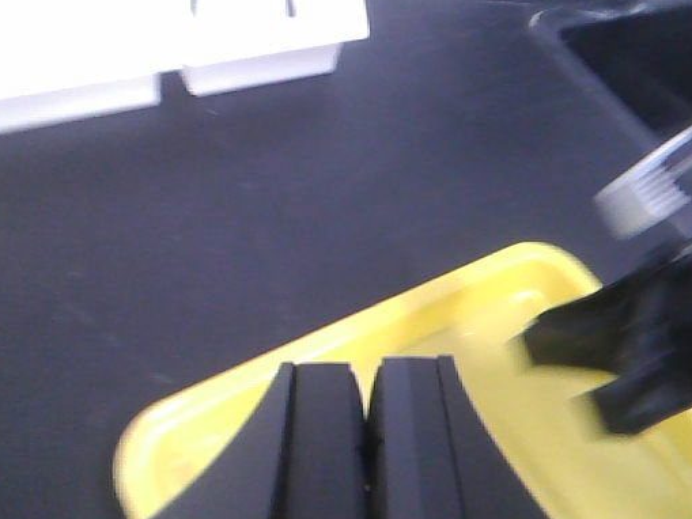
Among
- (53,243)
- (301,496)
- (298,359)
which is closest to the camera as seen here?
(301,496)

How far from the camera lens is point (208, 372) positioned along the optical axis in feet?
1.35

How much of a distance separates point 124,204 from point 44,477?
19.0 cm

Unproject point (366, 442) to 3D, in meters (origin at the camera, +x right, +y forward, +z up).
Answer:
(0.003, 0.099, -0.027)

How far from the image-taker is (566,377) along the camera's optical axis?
0.46m

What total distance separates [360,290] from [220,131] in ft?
0.59

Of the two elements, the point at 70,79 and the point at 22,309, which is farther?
the point at 70,79

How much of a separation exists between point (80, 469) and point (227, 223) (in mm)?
187

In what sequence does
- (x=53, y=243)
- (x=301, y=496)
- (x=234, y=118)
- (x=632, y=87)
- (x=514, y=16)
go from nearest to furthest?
(x=301, y=496) < (x=53, y=243) < (x=234, y=118) < (x=514, y=16) < (x=632, y=87)

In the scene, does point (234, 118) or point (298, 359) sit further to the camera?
point (234, 118)

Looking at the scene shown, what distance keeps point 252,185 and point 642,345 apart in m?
0.30

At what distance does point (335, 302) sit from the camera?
456 millimetres

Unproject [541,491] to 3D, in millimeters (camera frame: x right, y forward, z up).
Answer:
(118, 406, -140)

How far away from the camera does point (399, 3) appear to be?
0.68 m

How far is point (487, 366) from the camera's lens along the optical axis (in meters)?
0.45

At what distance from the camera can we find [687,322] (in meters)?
0.29

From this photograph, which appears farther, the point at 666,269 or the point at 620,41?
the point at 620,41

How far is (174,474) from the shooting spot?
36.7 centimetres

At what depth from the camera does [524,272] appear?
47.6 centimetres

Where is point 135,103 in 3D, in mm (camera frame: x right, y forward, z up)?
(-164, 524, 121)

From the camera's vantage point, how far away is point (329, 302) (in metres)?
0.46

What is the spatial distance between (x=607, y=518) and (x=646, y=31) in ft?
2.00
